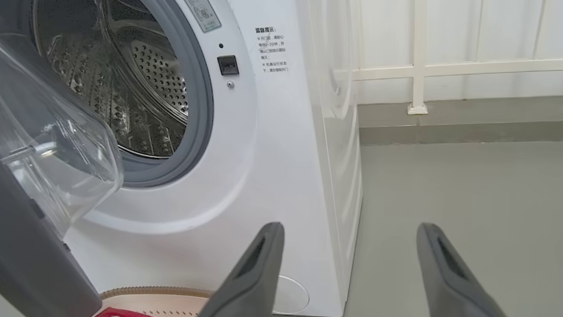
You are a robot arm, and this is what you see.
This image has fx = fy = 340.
### Depth of the white railing at pixel <553, 62> minus depth of the spot at <483, 213>?
(1) 2.0 inches (2) 3.4 inches (3) 5.8 inches (4) 9.9 inches
(4)

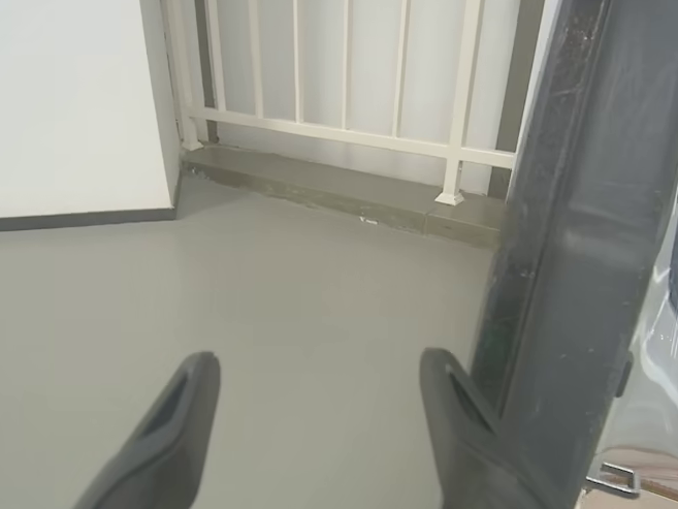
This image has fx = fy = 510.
### Depth of the spot at <217, 88> minus depth of the spot at <91, 3>?
(1) 16.8 inches (2) 31.8 inches
(1)

